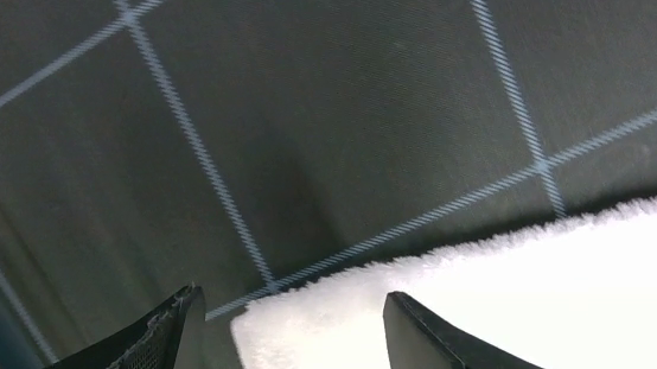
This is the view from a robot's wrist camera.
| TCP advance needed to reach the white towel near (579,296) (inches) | 0.3 |
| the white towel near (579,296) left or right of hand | right |
